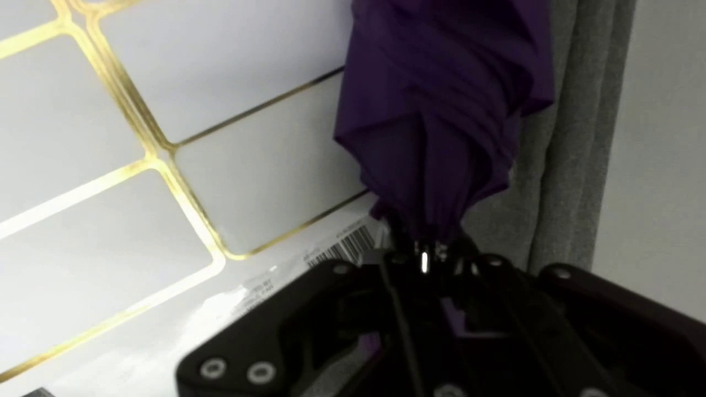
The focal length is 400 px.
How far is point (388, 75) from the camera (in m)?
0.138
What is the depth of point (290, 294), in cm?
10.7
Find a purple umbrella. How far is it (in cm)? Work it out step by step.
Location: (441, 99)
Opposite edges: (336, 121), (520, 121)
Span in pixels = 520 - 336 = 184 px
True span ~ 6.8 cm
Distance = focal length * true span / span in pixels = 400 * 6.8 / 184 = 14.8 cm
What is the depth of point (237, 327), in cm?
9.4
